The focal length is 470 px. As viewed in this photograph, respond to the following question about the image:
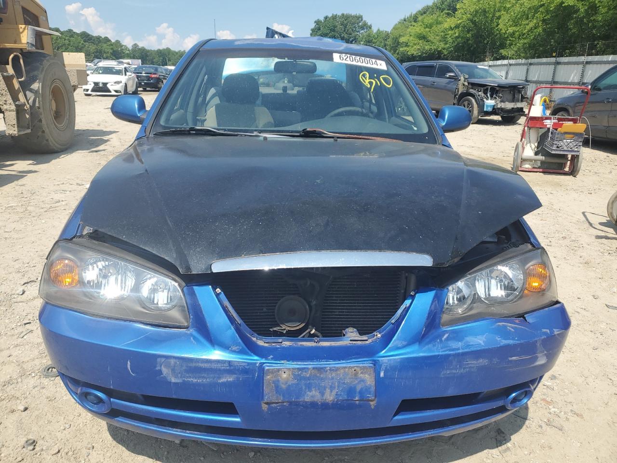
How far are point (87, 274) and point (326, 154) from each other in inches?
43.0

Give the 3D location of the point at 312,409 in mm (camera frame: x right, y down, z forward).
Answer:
(11, 521, 1383)

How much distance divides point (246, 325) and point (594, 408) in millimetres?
1784

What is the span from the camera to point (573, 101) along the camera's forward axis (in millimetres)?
10227

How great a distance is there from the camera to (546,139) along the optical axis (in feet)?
23.6

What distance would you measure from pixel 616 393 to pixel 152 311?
226cm

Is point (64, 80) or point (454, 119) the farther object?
point (64, 80)

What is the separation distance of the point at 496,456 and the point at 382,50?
2.53 m

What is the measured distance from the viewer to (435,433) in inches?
61.3

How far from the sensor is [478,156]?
8844 mm

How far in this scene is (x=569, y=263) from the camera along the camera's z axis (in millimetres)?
3973

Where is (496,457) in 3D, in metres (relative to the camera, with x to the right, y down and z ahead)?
(0.75, 0.91, 1.89)

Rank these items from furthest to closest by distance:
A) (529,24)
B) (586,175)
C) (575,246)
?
(529,24), (586,175), (575,246)

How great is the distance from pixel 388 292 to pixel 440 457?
31.4 inches

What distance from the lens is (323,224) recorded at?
145 centimetres

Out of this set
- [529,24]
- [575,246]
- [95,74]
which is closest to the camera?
[575,246]

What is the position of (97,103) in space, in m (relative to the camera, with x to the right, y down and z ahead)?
(-7.85, -4.75, 17.59)

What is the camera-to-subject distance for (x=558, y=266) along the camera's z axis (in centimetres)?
388

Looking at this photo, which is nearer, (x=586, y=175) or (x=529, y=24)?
(x=586, y=175)

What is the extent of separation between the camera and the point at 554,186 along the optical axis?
265 inches

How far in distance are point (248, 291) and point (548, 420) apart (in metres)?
1.55

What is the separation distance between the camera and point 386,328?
145 cm
